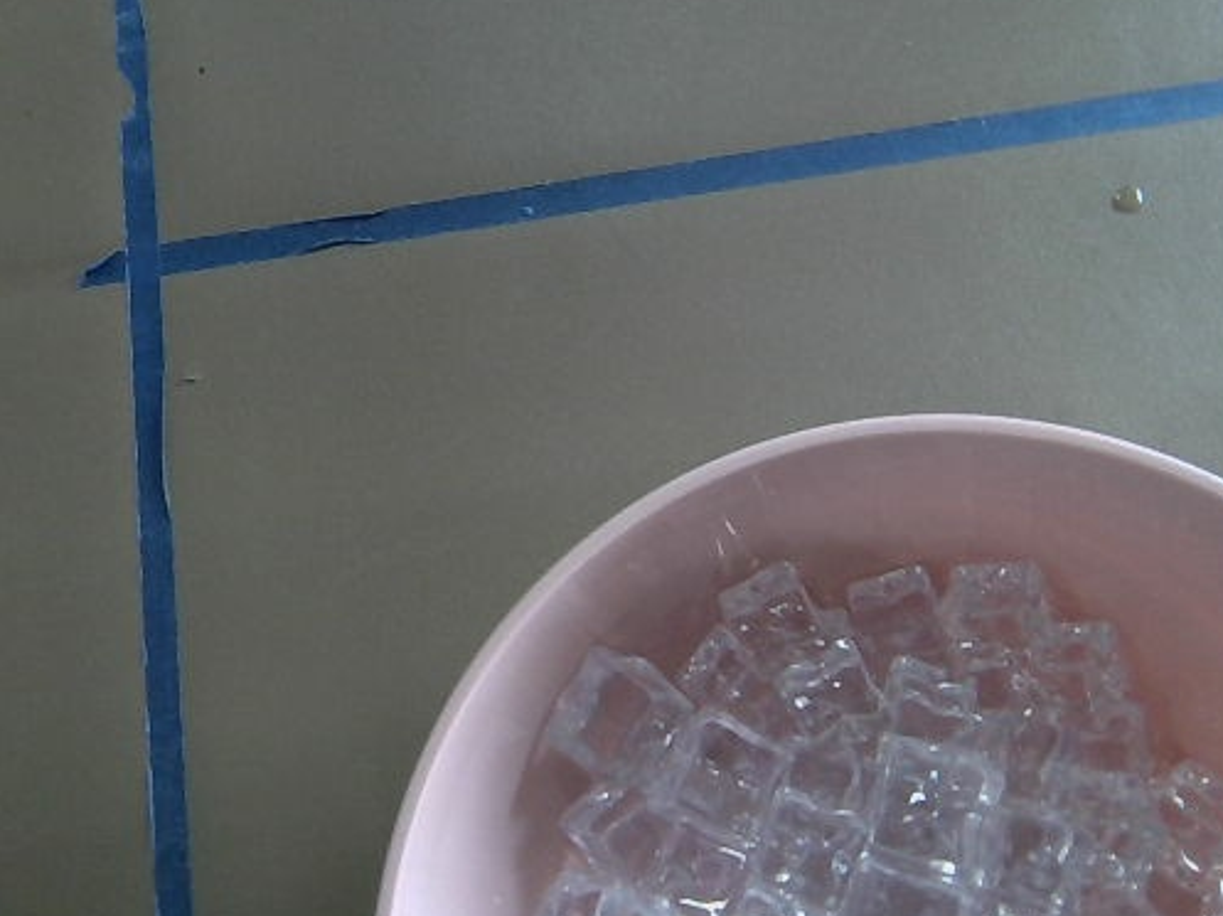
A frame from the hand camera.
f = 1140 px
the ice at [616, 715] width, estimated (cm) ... 3
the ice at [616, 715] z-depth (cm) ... 26
